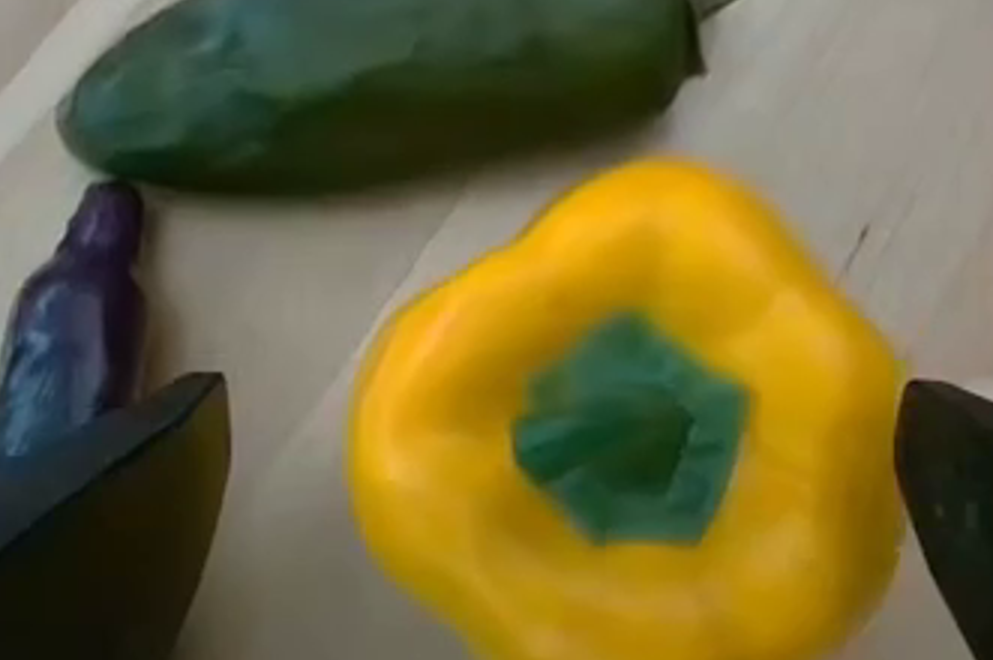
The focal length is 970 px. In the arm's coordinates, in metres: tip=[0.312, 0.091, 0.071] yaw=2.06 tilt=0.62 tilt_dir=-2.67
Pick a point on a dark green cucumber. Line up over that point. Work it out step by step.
Dark green cucumber: at (388, 58)
Where the gripper would land: (554, 437)
Gap right in the picture ≈ -0.024 m
Gap up in the picture ≈ 0.072 m
Picture right, in the arm's axes = (cos(yaw), sin(yaw)) = (cos(2.06), sin(2.06)) = (-0.470, 0.883)
Picture up, in the arm's axes = (-sin(yaw), cos(yaw)) = (-0.883, -0.470)
Move = gap right × picture right + gap up × picture up = -0.024 × (-0.470, 0.883) + 0.072 × (-0.883, -0.470) = (-0.052, -0.055) m
New position = tip + move = (0.312, 0.091) + (-0.052, -0.055) = (0.260, 0.036) m
Length of the move = √((-0.052)² + (-0.055)²) = 0.076 m
Lined up before moving (within 0.02 m)? 0.076 ≥ 0.02, so no
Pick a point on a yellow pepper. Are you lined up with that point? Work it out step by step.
Yellow pepper: at (625, 433)
Where the gripper would land: (554, 437)
Gap right in the picture ≈ 0.009 m
Gap up in the picture ≈ 0.001 m
Picture right, in the arm's axes = (cos(yaw), sin(yaw)) = (cos(2.06), sin(2.06)) = (-0.470, 0.883)
Picture up, in the arm's axes = (-sin(yaw), cos(yaw)) = (-0.883, -0.470)
Move = gap right × picture right + gap up × picture up = 0.009 × (-0.470, 0.883) + 0.001 × (-0.883, -0.470) = (-0.005, 0.007) m
New position = tip + move = (0.312, 0.091) + (-0.005, 0.007) = (0.307, 0.098) m
Length of the move = √((-0.005)² + 0.007²) = 0.009 m
Lined up (within 0.02 m)? 0.009 < 0.02, so yes
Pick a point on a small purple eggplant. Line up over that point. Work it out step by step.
Small purple eggplant: at (70, 325)
Where the gripper would land: (554, 437)
Gap right in the picture ≈ -0.079 m
Gap up in the picture ≈ 0.024 m
Picture right, in the arm's axes = (cos(yaw), sin(yaw)) = (cos(2.06), sin(2.06)) = (-0.470, 0.883)
Picture up, in the arm's axes = (-sin(yaw), cos(yaw)) = (-0.883, -0.470)
Move = gap right × picture right + gap up × picture up = -0.079 × (-0.470, 0.883) + 0.024 × (-0.883, -0.470) = (0.016, -0.081) m
New position = tip + move = (0.312, 0.091) + (0.016, -0.081) = (0.328, 0.010) m
Length of the move = √(0.016² + (-0.081)²) = 0.083 m
Lined up before moving (within 0.02 m)? 0.083 ≥ 0.02, so no
